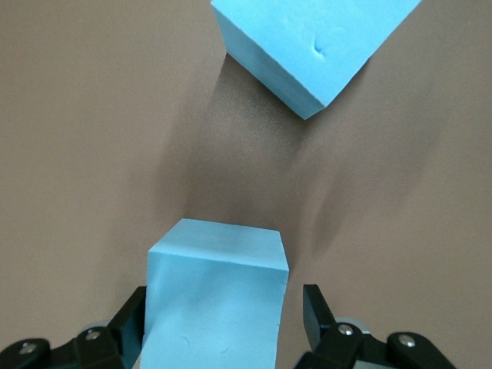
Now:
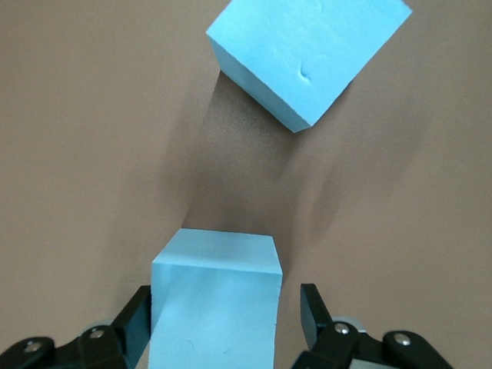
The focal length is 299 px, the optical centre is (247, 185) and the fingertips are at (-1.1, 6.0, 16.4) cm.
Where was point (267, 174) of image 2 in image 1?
[276, 164]
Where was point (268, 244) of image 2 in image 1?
[275, 239]
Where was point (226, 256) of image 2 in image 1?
[229, 248]
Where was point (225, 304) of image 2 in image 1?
[225, 300]
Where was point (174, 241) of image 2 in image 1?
[174, 231]
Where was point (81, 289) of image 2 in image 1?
[79, 289]
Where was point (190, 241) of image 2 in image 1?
[191, 231]
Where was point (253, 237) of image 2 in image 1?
[258, 231]
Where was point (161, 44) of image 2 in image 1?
[165, 24]
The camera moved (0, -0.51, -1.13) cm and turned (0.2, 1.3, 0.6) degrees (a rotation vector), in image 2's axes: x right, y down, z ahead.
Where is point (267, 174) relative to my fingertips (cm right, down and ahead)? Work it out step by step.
Same point in image 1: (276, 164)
Lens distortion: small
Corrected for the turn = (276, 164) rotated by (-0.2, -1.3, -0.6) degrees = (269, 165)
Shift in y = 165 - 174 = -9 px, too small to triangulate
Depth by eye ~ 18.8 cm
Right of the camera = (x - centre x) * depth / focal length = (267 - 247) * 18.8 / 299 = 1.3 cm
Down from the camera = (y - centre y) * depth / focal length = (174 - 185) * 18.8 / 299 = -0.7 cm
From the fingertips = (right, down, depth) - fingertips = (1.3, -0.7, 18.8) - (-1.1, 6.0, 16.4) = (2.4, -6.7, 2.4) cm
Between the fingers? no
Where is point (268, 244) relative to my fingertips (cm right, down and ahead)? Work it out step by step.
Same point in image 1: (275, 239)
Lens distortion: small
Corrected for the turn = (275, 239) rotated by (-0.2, -1.3, -0.6) degrees = (269, 240)
Shift in y = 240 - 244 = -4 px, too small to triangulate
Depth by eye ~ 17.3 cm
Right of the camera = (x - centre x) * depth / focal length = (268 - 247) * 17.3 / 299 = 1.2 cm
Down from the camera = (y - centre y) * depth / focal length = (244 - 185) * 17.3 / 299 = 3.4 cm
From the fingertips = (right, down, depth) - fingertips = (1.2, 3.4, 17.3) - (-1.1, 6.0, 16.4) = (2.3, -2.6, 0.9) cm
Between the fingers? no
